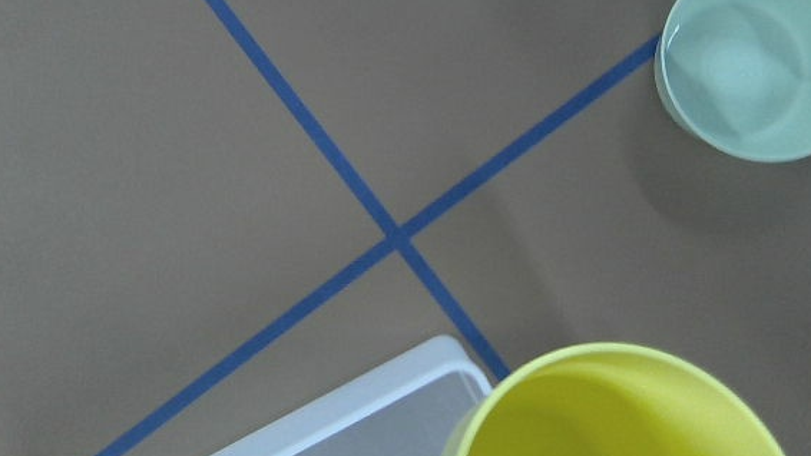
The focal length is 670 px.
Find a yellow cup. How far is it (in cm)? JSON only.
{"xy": [593, 416], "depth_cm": 22.3}
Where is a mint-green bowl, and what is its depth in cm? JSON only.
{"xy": [754, 66], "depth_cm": 41.0}
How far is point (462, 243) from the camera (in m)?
0.413
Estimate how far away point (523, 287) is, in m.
0.410
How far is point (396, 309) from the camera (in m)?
0.413
